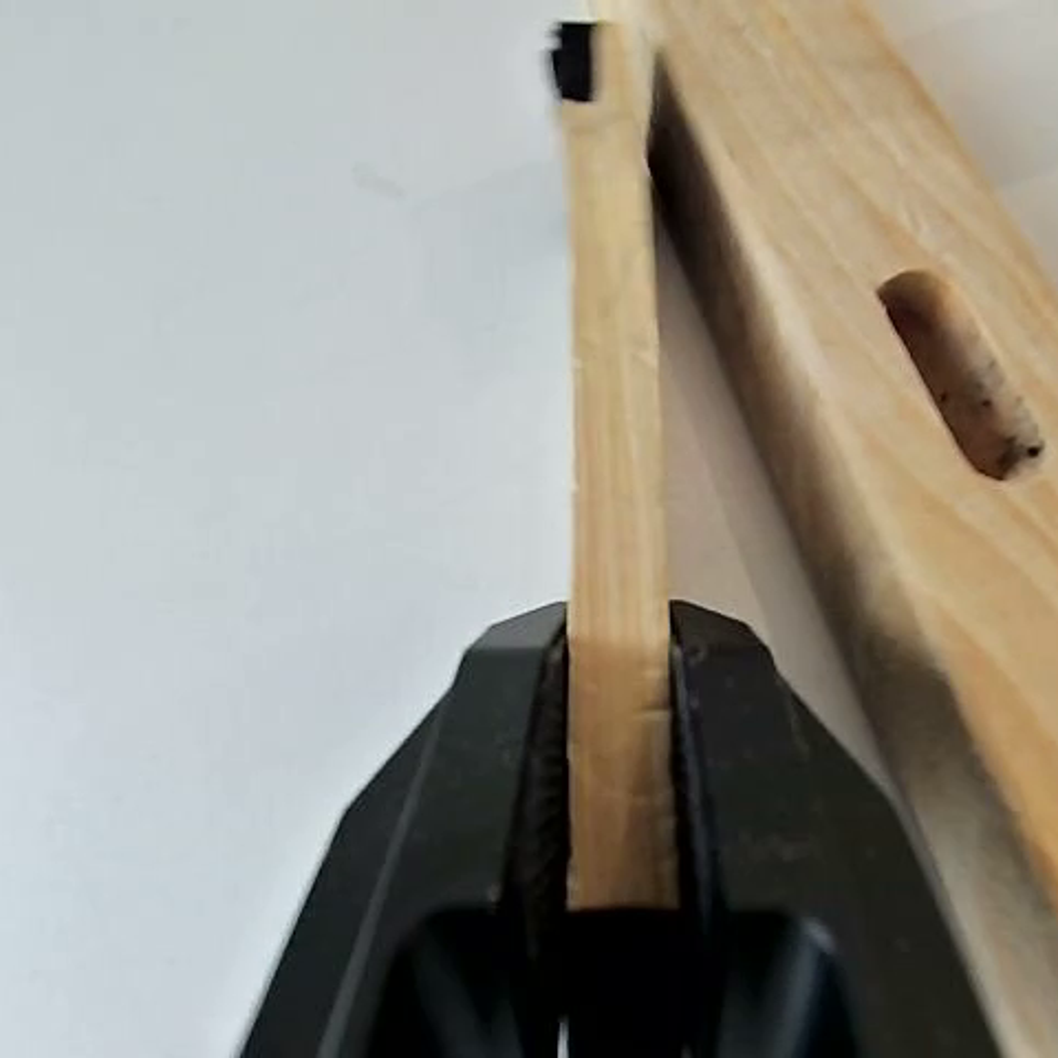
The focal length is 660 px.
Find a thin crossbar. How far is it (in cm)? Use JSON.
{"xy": [611, 400], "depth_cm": 8.7}
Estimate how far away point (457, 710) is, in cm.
6.6
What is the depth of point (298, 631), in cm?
9.8
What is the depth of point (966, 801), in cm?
7.2
